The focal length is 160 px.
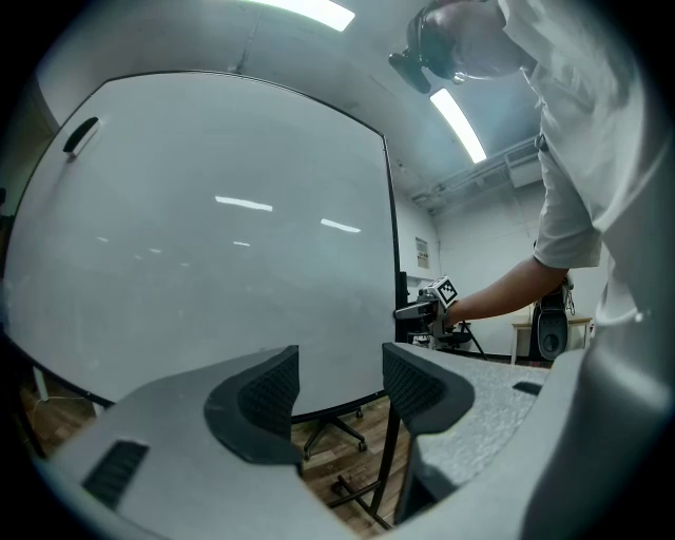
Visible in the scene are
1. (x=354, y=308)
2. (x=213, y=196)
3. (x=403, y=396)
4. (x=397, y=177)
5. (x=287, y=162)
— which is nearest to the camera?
(x=403, y=396)

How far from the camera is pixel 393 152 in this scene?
2180 mm

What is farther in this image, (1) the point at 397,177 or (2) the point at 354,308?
(1) the point at 397,177

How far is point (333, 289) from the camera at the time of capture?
318 millimetres

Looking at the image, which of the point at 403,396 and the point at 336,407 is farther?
the point at 336,407

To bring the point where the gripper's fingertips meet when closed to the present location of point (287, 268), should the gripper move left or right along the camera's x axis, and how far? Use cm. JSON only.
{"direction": "left", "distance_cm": 8.4}

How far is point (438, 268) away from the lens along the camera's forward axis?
3150mm

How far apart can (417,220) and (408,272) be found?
1.167 metres

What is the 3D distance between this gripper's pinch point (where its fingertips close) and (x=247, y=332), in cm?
15.1

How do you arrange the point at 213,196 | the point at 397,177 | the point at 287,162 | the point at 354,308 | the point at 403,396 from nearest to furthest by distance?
the point at 403,396 < the point at 213,196 < the point at 287,162 < the point at 354,308 < the point at 397,177

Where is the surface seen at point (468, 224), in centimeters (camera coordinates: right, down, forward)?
(267.6, -91.9, 272.1)

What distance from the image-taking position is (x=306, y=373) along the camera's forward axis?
0.265m

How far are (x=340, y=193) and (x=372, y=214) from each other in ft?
0.340

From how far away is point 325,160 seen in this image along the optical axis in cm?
35.0

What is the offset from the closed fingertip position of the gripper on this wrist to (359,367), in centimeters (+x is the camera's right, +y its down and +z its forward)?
(3.6, 17.1, 21.5)

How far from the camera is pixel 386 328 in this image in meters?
0.378

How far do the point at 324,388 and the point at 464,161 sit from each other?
3.463m

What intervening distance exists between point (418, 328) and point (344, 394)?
0.875ft

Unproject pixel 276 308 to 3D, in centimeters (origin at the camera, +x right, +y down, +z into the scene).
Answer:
(-8.7, 5.6, 21.1)

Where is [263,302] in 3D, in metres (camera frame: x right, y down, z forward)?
(-0.103, 0.046, 0.202)

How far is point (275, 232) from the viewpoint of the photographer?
0.221 meters

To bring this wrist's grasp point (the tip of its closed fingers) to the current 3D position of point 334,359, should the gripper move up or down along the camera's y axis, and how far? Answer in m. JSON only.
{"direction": "down", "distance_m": 0.131}

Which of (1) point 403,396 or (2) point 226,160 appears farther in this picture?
(2) point 226,160

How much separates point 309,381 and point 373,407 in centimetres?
165.3

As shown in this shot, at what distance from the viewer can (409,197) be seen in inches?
115.50

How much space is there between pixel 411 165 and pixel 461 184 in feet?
3.315

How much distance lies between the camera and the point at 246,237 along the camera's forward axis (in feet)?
0.646
